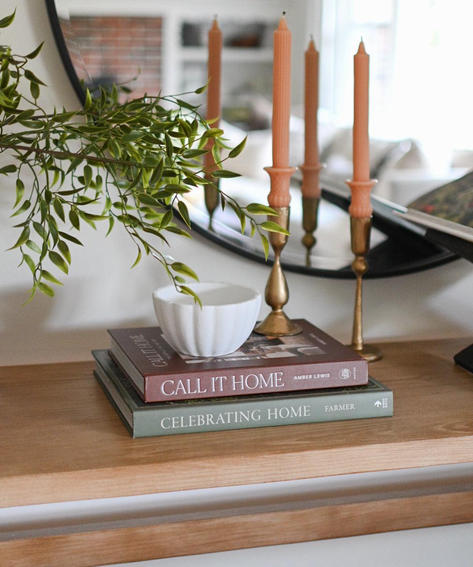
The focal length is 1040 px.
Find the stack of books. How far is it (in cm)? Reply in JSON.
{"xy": [236, 383], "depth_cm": 114.2}
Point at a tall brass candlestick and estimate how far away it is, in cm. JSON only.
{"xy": [360, 271], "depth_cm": 134.5}
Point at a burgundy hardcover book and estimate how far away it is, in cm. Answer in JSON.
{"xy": [236, 367], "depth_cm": 114.7}
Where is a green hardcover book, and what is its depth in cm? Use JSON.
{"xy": [238, 407], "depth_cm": 113.8}
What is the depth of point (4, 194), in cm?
131.6
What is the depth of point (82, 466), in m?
1.055
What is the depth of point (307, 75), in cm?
140.5
